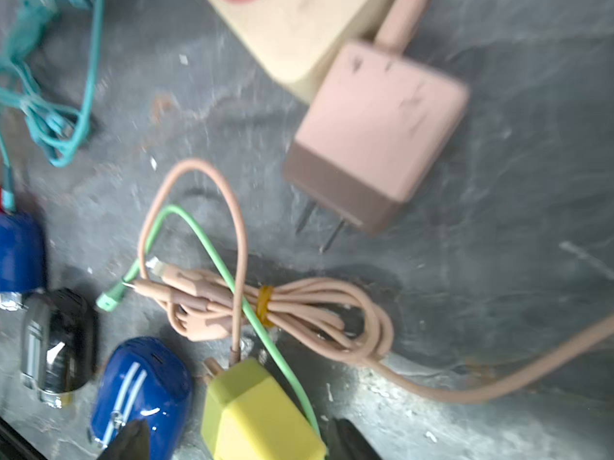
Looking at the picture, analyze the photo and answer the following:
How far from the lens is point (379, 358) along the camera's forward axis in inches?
5.00

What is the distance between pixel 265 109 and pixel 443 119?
0.076 m

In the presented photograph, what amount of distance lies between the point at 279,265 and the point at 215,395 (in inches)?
2.30

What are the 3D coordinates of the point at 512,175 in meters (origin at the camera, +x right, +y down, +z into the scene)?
(0.062, -0.015, 0.120)

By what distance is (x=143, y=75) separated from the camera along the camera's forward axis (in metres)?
0.174

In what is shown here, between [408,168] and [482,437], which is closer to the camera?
[408,168]

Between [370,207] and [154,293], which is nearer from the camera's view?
[370,207]

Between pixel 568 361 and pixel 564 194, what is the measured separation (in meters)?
0.047

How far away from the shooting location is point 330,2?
4.25 inches

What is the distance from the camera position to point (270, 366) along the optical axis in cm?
15.3

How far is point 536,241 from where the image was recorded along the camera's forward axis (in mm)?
118

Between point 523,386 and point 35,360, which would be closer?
point 523,386

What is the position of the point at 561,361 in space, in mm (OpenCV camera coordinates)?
(76, 39, 118)

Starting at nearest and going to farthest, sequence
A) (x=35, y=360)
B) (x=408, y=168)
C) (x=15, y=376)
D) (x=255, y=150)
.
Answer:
(x=408, y=168)
(x=255, y=150)
(x=35, y=360)
(x=15, y=376)

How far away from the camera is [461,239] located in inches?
4.92

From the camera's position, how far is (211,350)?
166 millimetres

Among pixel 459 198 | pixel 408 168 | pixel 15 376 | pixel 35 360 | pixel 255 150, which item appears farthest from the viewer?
pixel 15 376

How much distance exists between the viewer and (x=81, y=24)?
0.627ft

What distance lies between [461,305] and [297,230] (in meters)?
0.065

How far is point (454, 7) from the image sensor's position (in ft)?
0.404

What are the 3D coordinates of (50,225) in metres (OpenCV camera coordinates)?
(-0.198, -0.004, 0.216)

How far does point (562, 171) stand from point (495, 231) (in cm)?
2.2

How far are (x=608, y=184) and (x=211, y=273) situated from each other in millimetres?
139
